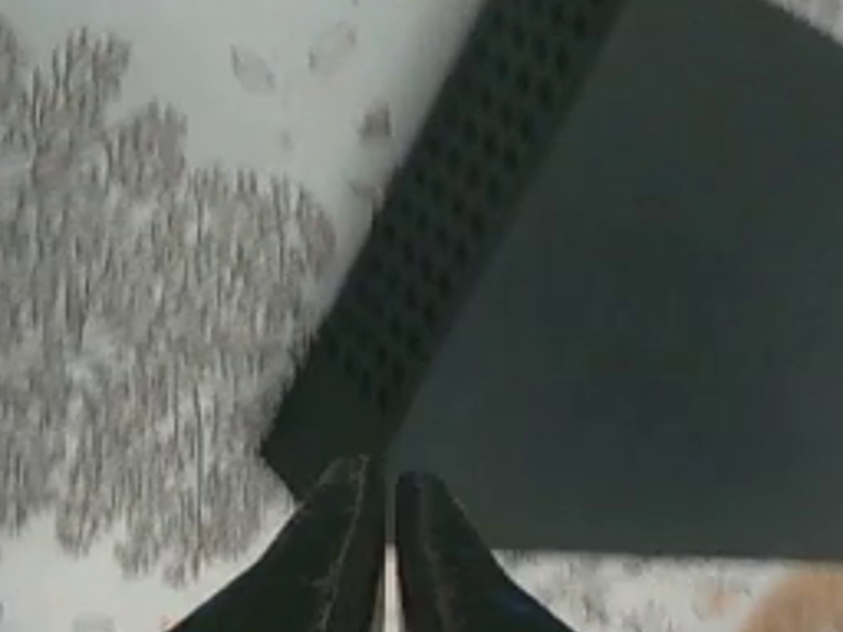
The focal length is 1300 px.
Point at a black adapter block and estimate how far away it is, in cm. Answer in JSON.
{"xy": [683, 278], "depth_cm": 20.4}
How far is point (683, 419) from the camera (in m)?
0.226
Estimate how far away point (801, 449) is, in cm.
25.6
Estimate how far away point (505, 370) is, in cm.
19.4
